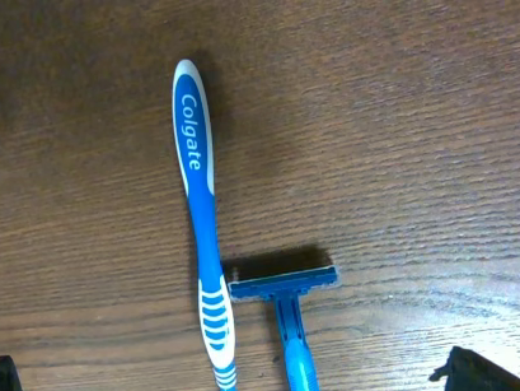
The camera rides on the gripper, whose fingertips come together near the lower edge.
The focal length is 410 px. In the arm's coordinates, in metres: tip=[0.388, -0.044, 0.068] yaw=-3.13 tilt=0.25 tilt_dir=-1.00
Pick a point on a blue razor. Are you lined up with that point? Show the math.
Blue razor: pixel (290, 320)
Going straight down, the gripper lands at: (240, 282)
Gap right in the image ≈ 0.020 m
Gap up in the image ≈ -0.013 m
Image right, in the arm's axes = (cos(yaw), sin(yaw)) = (cos(-3.13), sin(-3.13)) = (-1.000, -0.012)
Image up, in the arm's axes = (-sin(yaw), cos(yaw)) = (0.012, -1.000)
Move = gap right × image right + gap up × image up = 0.020 × (-1.000, -0.012) + (-0.013) × (0.012, -1.000) = (-0.020, 0.013) m
Goal = tip + move = (0.388, -0.044) + (-0.020, 0.013) = (0.368, -0.031) m
Length of the move = √((-0.020)² + 0.013²) = 0.024 m
Lined up (within 0.02 m)? 0.024 ≥ 0.02, so no
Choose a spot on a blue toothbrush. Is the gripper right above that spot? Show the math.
Blue toothbrush: pixel (209, 280)
Going straight down, the gripper lands at: (240, 282)
Gap right in the image ≈ -0.012 m
Gap up in the image ≈ 0.000 m
Image right, in the arm's axes = (cos(yaw), sin(yaw)) = (cos(-3.13), sin(-3.13)) = (-1.000, -0.012)
Image up, in the arm's axes = (-sin(yaw), cos(yaw)) = (0.012, -1.000)
Move = gap right × image right + gap up × image up = -0.012 × (-1.000, -0.012) + 0.000 × (0.012, -1.000) = (0.012, 0.000) m
Goal = tip + move = (0.388, -0.044) + (0.012, 0.000) = (0.400, -0.044) m
Length of the move = √(0.012² + 0.000²) = 0.012 m
Lined up (within 0.02 m)? 0.012 < 0.02, so yes
